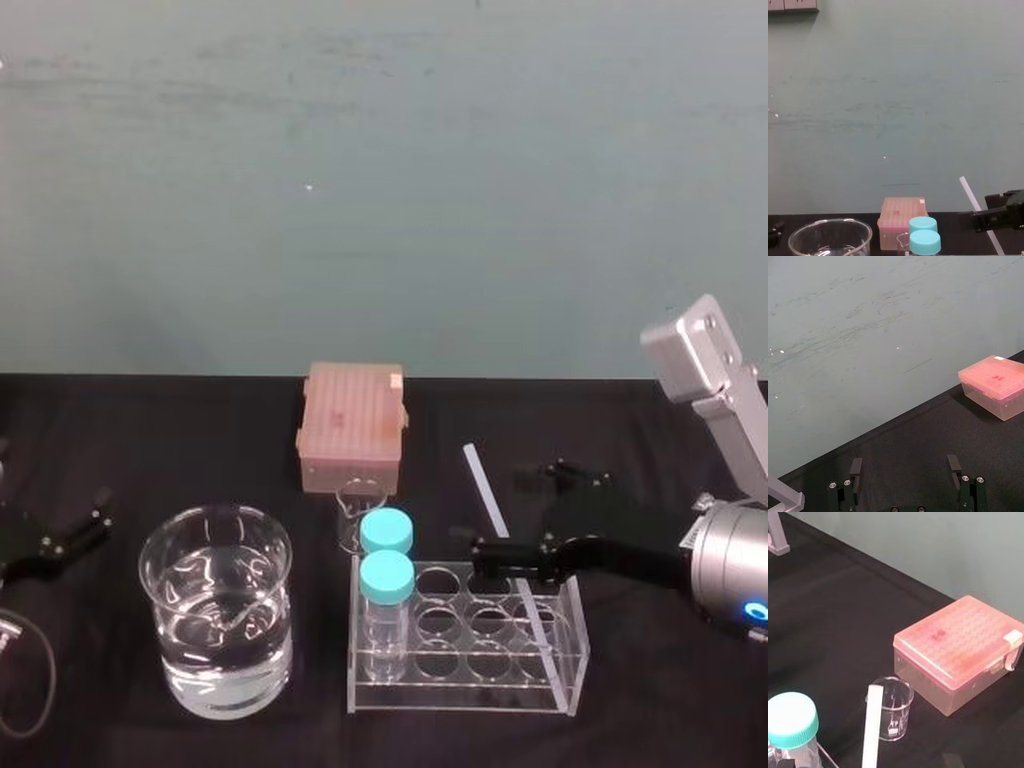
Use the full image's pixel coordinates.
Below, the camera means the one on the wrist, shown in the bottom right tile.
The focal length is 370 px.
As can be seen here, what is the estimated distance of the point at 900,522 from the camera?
92.7 cm

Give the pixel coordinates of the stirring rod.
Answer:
(867, 765)

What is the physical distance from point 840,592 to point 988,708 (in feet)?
0.879

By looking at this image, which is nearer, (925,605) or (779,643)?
(779,643)

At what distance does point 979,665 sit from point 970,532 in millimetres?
514

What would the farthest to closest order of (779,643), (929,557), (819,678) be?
(929,557), (779,643), (819,678)

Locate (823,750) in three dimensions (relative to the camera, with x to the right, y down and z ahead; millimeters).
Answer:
(-67, 102, 330)

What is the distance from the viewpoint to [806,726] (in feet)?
0.673

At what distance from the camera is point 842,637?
17.88 inches

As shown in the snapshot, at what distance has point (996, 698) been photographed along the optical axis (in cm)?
38.9

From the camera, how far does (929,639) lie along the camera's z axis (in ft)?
1.222

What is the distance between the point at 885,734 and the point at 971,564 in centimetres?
58.7

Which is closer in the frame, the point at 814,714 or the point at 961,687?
the point at 814,714

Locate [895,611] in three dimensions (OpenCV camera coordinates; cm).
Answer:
(-0.2, -3.8, 49.9)

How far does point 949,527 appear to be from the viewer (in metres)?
0.827

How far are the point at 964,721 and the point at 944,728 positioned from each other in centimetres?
2.2

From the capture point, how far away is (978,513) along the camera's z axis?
0.757 meters

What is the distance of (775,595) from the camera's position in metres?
0.522
